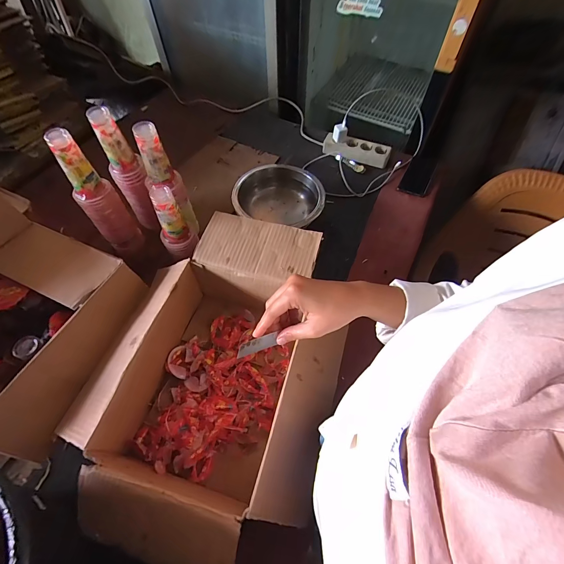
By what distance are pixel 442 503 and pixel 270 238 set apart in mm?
474

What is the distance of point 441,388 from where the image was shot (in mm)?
211

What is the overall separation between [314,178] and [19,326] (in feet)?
2.274

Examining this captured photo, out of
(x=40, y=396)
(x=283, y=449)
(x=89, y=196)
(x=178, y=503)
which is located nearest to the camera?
(x=178, y=503)

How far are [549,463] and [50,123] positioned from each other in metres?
1.271

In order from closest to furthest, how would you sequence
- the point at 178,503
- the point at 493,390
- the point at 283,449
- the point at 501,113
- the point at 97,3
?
1. the point at 493,390
2. the point at 178,503
3. the point at 283,449
4. the point at 501,113
5. the point at 97,3

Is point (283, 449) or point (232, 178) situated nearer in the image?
point (283, 449)

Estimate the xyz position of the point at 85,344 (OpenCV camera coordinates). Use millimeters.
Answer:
(-341, 109, 531)

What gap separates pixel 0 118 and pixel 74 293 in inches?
27.07

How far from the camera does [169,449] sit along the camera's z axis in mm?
509

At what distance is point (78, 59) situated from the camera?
0.998m

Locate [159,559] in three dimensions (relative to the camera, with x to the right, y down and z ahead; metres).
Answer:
(-0.164, 0.370, 0.409)

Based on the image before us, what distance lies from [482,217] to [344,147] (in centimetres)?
48.7

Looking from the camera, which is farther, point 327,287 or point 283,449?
point 283,449

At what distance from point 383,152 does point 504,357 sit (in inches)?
34.33

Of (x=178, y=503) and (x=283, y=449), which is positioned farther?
(x=283, y=449)

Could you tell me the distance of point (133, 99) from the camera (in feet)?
3.656

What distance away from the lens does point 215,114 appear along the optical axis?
3.540ft

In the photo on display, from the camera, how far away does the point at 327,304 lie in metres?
0.325

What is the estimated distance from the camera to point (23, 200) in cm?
66.8

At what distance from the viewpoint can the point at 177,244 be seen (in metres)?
0.651

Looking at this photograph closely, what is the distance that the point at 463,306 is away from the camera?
0.272 metres

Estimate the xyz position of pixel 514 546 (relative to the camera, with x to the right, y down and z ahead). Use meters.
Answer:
(0.101, 0.115, 0.134)
